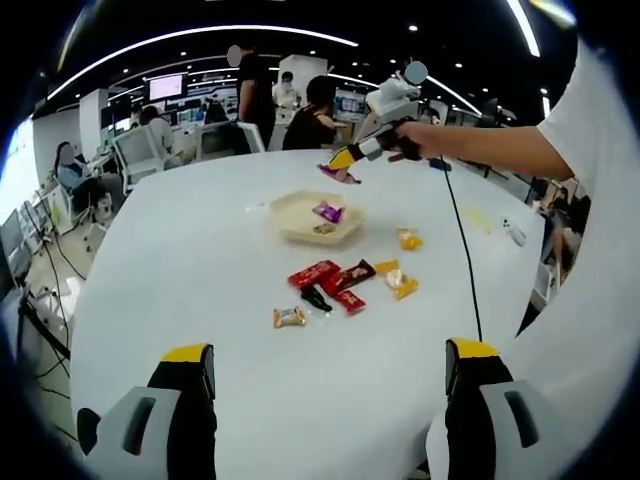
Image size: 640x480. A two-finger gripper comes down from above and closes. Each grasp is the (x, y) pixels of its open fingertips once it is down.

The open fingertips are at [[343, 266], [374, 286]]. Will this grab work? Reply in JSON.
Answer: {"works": true}

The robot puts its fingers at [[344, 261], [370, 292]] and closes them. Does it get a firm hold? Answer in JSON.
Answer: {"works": true}

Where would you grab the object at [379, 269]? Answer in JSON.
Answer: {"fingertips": [[346, 267], [360, 288]]}

